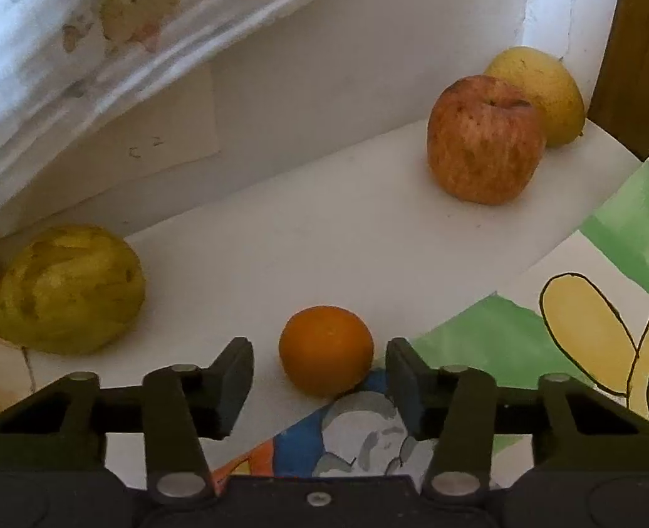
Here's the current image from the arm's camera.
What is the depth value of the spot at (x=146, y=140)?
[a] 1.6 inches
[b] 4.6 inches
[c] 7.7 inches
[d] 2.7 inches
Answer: c
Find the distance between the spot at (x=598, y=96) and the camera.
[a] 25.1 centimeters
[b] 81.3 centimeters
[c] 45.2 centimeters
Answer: a
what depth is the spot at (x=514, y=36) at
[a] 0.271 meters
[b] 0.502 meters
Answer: a
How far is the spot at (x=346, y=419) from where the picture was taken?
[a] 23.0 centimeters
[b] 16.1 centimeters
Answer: b
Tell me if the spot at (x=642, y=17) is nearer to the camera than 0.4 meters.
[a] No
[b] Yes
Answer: b
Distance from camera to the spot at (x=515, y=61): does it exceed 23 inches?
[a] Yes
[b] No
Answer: b
